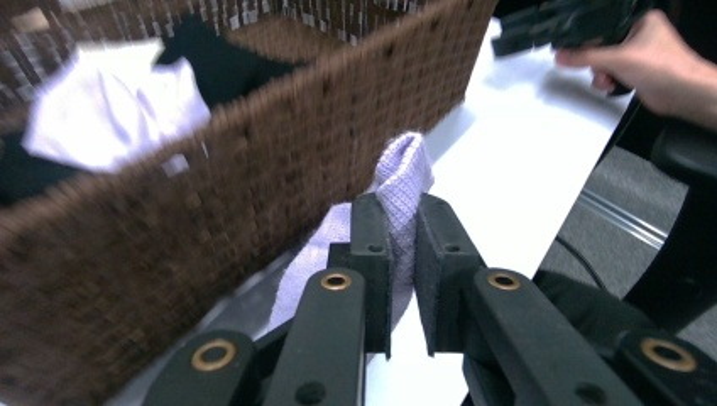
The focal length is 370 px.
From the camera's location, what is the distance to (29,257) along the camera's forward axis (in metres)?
0.10

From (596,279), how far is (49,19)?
4.054 ft

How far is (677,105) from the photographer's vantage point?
34.2 cm

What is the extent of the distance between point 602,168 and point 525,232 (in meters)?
1.33

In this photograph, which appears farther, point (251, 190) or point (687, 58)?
point (687, 58)

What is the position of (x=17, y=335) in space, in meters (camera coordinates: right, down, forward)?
(-0.107, 0.042, 0.115)

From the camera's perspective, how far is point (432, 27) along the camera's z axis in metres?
0.23

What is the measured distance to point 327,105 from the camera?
0.18m

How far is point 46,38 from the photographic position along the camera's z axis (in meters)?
0.28

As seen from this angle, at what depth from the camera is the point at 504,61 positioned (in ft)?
1.47

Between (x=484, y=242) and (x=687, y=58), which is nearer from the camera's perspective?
(x=484, y=242)

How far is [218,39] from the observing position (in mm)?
311

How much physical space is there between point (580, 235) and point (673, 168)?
91.6cm

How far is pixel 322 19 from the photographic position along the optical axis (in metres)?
0.41

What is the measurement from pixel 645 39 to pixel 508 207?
0.751 ft

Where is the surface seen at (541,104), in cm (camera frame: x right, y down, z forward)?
(20.0, -10.7, 39.5)

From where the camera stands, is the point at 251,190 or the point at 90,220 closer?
the point at 90,220
